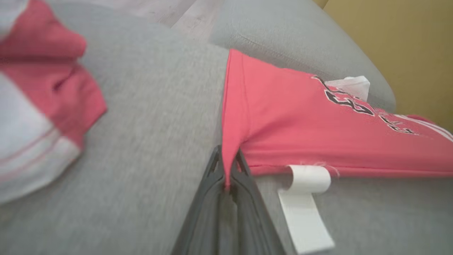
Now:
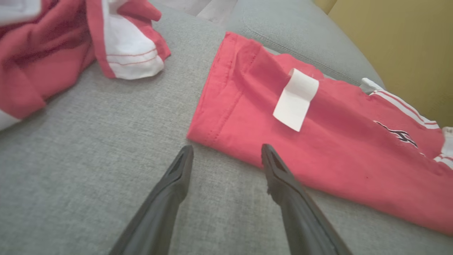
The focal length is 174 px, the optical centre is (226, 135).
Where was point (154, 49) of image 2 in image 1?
[48, 133]
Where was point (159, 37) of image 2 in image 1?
[68, 97]
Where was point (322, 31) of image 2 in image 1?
[322, 32]
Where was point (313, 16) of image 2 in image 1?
[310, 14]
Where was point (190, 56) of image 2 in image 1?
[141, 109]
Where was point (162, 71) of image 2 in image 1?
[83, 152]
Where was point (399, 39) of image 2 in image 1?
[404, 37]
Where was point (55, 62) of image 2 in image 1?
out of view
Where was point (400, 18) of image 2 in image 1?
[405, 14]
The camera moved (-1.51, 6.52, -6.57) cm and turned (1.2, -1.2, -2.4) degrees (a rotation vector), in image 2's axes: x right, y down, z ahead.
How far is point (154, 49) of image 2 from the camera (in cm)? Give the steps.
Same point in image 1: (48, 133)
Lens distortion: too large to triangulate
Depth by eye ≈ 13.6 cm
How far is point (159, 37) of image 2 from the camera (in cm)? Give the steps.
Same point in image 1: (68, 97)
Lens distortion: too large to triangulate
Depth by eye ≈ 14.6 cm
